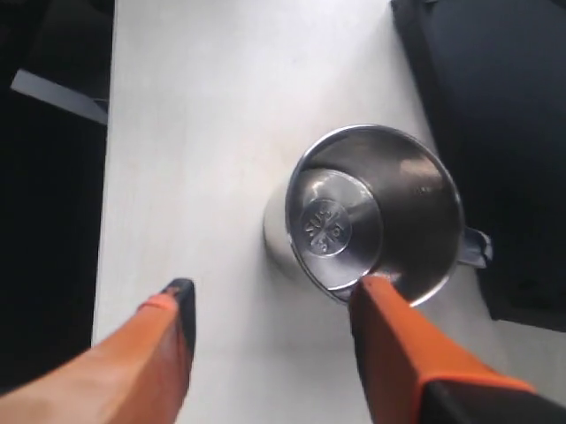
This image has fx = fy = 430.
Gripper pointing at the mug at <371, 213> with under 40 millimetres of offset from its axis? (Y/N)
N

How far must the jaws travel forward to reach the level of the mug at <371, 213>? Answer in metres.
Roughly 0.136 metres

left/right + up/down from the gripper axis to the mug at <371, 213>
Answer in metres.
Right by 0.055 metres, down by 0.029 metres

